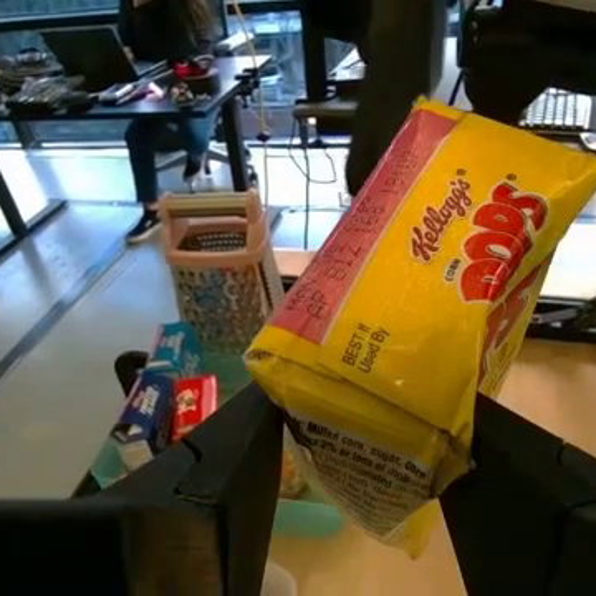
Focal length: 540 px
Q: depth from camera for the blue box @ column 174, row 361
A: Maybe 54.7 cm.
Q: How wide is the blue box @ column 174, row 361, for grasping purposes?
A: 6.0 cm
